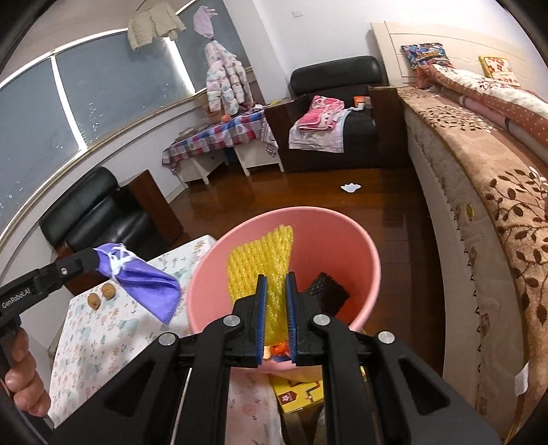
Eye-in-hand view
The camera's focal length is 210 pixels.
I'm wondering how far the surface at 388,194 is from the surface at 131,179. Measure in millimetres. 1602
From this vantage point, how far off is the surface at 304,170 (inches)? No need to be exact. 60
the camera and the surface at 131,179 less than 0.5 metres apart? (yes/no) no
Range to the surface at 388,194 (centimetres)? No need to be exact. 104
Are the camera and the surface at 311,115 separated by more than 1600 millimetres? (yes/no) no
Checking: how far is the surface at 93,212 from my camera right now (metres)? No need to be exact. 1.17
